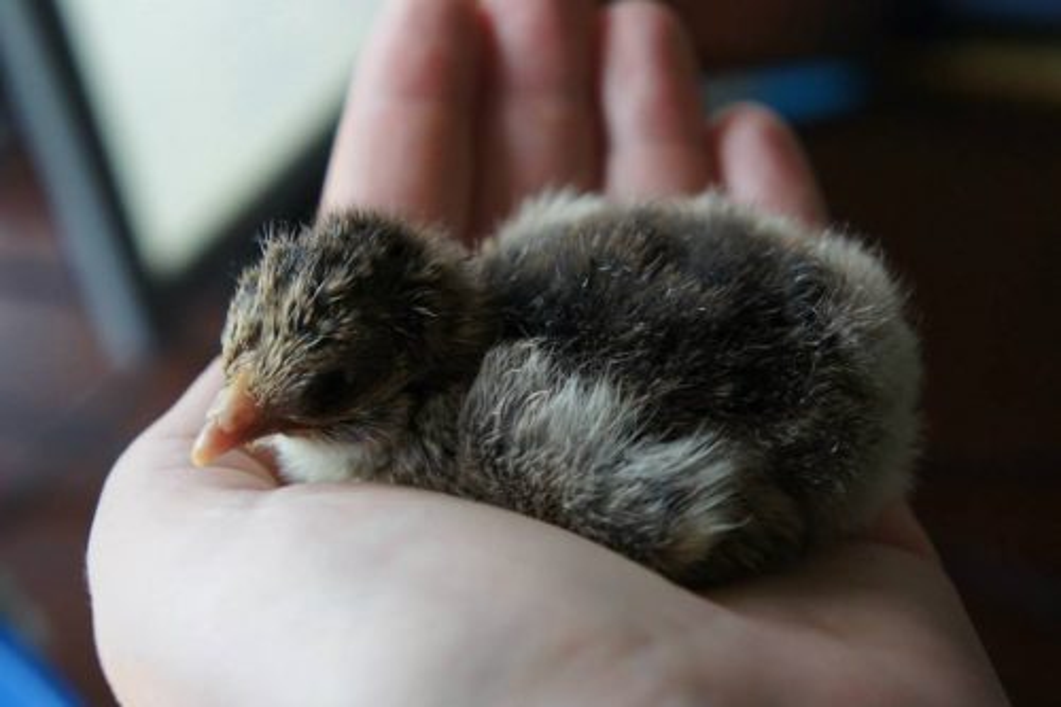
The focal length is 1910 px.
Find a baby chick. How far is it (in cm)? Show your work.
Location: (590, 372)
Endpoints: (228, 340), (915, 404)
Span in pixels = √((915 - 228)² + (404 - 340)²) = 690 px
Physical span ≈ 8.0 cm
Depth = focal length × physical span / span in pixels = 1910 × 8.0 / 690 = 22.1 cm
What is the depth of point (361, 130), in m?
0.292
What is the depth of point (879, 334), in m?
0.227
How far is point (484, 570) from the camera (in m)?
0.201
